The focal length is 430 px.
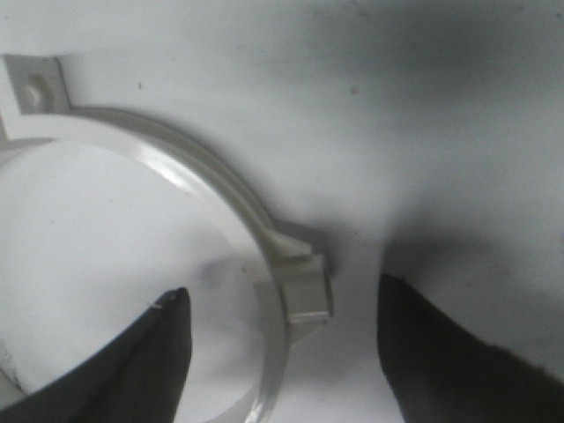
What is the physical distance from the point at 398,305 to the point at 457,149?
4.4 centimetres

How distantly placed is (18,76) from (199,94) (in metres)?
0.046

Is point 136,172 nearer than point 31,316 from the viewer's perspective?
Yes

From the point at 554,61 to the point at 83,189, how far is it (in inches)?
5.29

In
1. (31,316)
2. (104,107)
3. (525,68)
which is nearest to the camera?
(525,68)

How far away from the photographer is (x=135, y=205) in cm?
13.4

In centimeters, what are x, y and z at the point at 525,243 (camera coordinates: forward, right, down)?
(11.8, 6.6, 1.1)

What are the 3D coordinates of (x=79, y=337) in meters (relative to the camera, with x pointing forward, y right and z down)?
(0.151, -0.069, 0.047)

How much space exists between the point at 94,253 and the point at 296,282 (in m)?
0.069

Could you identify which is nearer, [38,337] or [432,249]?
[432,249]

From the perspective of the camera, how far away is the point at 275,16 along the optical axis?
0.372ft

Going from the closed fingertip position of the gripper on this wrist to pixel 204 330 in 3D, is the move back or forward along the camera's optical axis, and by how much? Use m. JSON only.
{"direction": "forward", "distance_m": 0.025}

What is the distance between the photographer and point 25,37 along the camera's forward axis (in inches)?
4.91

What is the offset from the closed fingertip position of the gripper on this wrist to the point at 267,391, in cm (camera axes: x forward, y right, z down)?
(0.8, -0.6, 2.3)

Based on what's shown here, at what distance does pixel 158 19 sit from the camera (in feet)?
0.388

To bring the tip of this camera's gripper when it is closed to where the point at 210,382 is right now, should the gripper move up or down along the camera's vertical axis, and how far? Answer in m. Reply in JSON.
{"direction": "down", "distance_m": 0.029}

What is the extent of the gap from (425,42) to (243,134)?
0.053 m

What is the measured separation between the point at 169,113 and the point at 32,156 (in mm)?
48

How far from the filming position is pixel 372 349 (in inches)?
5.26

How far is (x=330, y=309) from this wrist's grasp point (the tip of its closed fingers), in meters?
0.012

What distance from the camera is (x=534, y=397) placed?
0.065m

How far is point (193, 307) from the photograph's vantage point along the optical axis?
0.140 metres

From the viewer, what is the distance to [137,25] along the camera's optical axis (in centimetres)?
11.9

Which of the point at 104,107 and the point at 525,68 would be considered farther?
the point at 104,107

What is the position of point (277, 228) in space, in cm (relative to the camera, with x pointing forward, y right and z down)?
(12.9, -0.1, 0.8)

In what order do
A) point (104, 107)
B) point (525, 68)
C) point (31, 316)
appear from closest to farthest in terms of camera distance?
point (525, 68), point (104, 107), point (31, 316)

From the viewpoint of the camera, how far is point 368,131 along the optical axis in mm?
117
